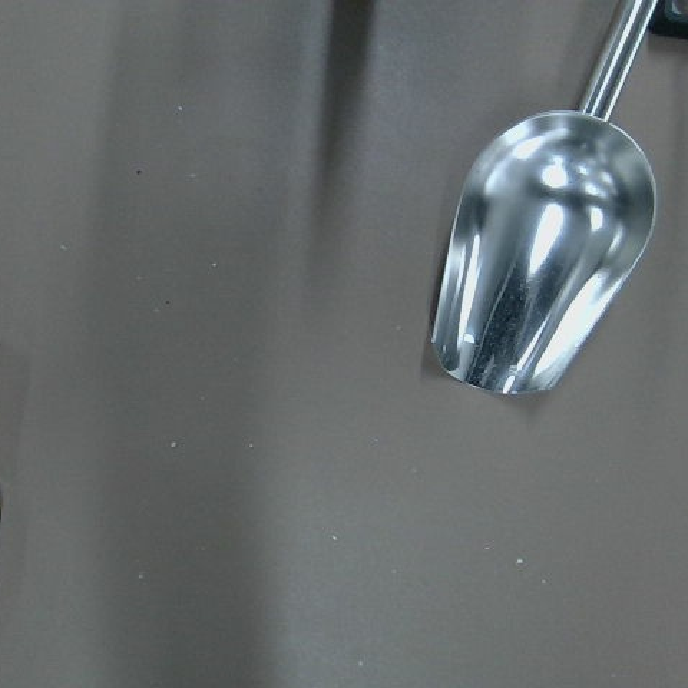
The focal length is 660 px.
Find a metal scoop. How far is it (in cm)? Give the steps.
Pixel: (555, 218)
Edges: (472, 170), (653, 215)
Size in the image = √((653 − 472)² + (215 − 170)²) = 187 px
Physical size ≈ 9.4 cm
Distance = focal length × physical size / size in the image = 660 × 9.4 / 187 = 33.2 cm
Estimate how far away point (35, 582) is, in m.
0.367
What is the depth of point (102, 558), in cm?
36.8
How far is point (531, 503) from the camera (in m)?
0.369
